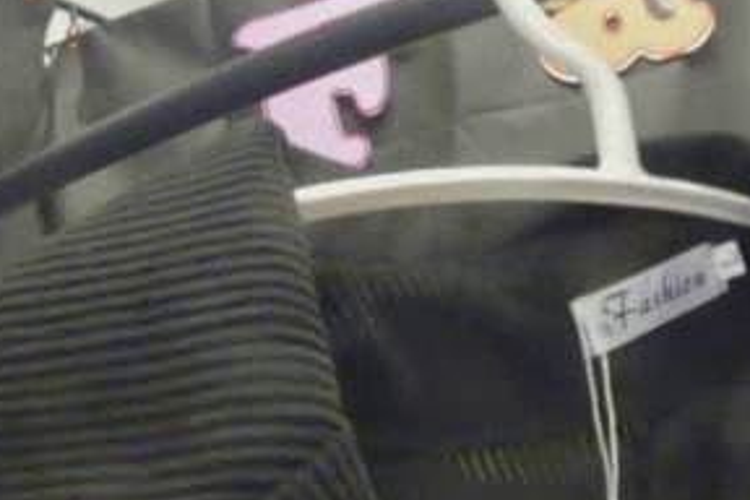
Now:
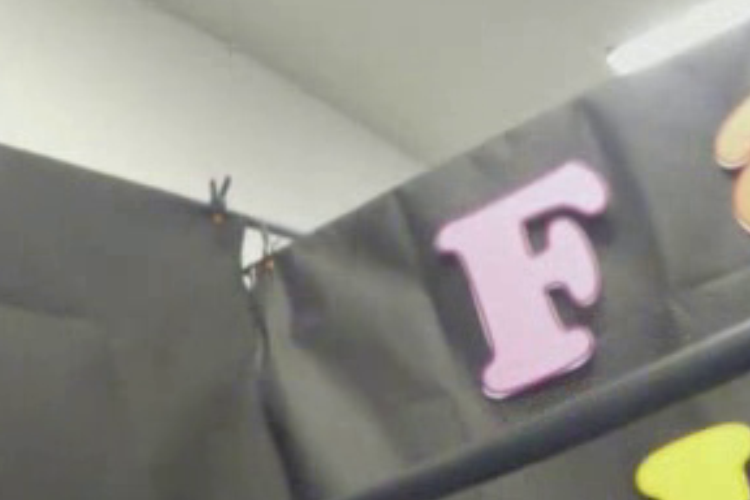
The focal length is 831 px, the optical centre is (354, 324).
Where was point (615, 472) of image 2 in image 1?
hidden
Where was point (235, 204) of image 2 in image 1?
out of view
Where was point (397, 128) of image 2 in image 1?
out of view
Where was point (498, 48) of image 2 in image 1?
out of view
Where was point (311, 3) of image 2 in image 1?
out of view
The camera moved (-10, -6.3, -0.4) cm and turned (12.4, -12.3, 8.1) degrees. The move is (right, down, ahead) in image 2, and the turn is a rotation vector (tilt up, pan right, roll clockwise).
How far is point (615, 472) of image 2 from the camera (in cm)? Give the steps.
In image 1: hidden, so can't triangulate
Depth ≈ 102.5 cm
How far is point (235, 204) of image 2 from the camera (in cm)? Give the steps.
In image 1: out of view, so can't triangulate
Depth ≈ 166.6 cm
